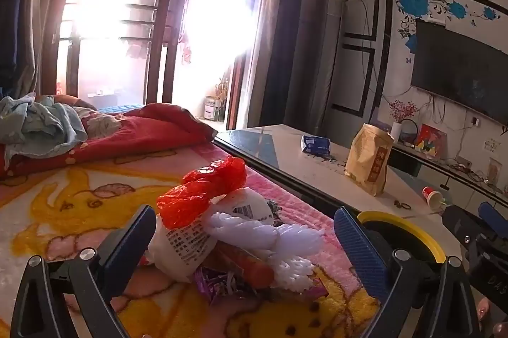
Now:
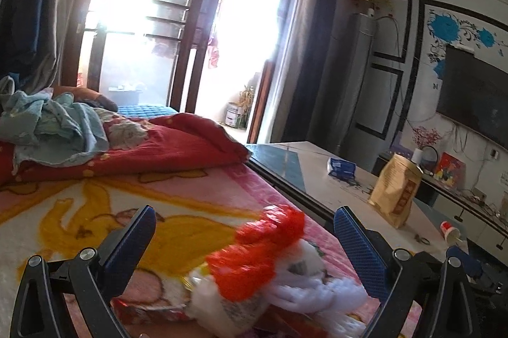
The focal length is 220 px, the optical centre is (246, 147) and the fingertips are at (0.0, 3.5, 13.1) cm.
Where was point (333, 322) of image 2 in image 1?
[279, 260]
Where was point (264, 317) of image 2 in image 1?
[213, 259]
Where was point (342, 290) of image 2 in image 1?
[288, 231]
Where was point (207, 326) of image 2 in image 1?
[163, 268]
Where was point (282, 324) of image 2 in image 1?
[230, 264]
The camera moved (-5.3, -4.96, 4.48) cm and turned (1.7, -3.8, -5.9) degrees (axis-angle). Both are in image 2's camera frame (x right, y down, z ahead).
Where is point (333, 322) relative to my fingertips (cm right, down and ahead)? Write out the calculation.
Match in image 1: (279, 260)
Lens distortion: too large to triangulate
Depth by eye ≈ 15.2 cm
Right of the camera ≈ 8.7 cm
Down from the camera ≈ 17.3 cm
From the fingertips = (right, down, depth) - fingertips = (8.7, 17.3, 15.2) - (0.0, 3.5, 13.1) = (8.7, 13.8, 2.1) cm
Between the fingers? no
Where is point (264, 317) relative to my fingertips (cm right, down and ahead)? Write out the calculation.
Match in image 1: (213, 259)
Lens distortion: too large to triangulate
Depth by eye ≈ 18.0 cm
Right of the camera ≈ 1.9 cm
Down from the camera ≈ 18.0 cm
From the fingertips = (right, down, depth) - fingertips = (1.9, 18.0, 18.0) - (0.0, 3.5, 13.1) = (1.9, 14.5, 4.9) cm
Between the fingers? no
